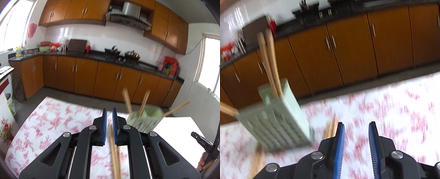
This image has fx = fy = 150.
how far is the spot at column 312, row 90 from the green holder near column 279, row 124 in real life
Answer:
4.4ft
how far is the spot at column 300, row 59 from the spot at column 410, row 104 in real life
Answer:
4.1ft
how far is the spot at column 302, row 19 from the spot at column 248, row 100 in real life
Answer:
3.8ft
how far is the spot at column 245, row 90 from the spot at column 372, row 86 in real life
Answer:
4.8ft
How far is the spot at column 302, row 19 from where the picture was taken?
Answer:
4.8ft
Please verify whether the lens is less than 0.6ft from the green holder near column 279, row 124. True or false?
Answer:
False
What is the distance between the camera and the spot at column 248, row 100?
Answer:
5.6ft
